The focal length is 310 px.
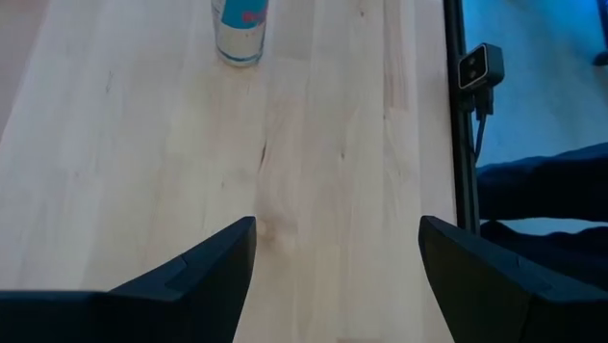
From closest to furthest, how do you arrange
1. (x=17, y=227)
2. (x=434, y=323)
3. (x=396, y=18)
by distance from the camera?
(x=17, y=227) → (x=434, y=323) → (x=396, y=18)

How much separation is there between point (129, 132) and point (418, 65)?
353 mm

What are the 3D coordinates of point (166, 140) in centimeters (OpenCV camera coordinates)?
(-13.8, -3.2, 31.5)

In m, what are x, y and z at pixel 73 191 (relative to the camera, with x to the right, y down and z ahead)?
(-0.213, 0.018, 0.286)

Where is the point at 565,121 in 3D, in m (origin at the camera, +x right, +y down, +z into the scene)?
(1.356, -0.257, 1.593)

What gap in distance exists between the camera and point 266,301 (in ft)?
0.97

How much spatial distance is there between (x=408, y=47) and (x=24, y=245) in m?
0.47

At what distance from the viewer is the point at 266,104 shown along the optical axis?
34.7 centimetres

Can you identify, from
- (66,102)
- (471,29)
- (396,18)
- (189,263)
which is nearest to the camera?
(189,263)

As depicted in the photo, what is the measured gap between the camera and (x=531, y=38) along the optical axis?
5.551ft

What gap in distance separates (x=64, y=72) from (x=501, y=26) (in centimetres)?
200.0

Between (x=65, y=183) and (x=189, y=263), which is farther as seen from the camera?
(x=65, y=183)

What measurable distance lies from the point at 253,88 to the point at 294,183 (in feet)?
0.38

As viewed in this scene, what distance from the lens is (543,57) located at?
1675 mm

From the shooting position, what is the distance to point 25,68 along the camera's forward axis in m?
0.30

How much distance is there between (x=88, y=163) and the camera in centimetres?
29.4

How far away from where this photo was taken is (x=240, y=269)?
8.8cm

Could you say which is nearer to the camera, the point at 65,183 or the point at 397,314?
the point at 65,183

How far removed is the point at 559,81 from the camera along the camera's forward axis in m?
1.66

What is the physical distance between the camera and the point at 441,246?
0.291 feet

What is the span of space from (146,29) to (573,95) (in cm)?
210.6

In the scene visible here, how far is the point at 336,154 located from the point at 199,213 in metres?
0.16

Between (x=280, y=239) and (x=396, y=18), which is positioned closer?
(x=280, y=239)
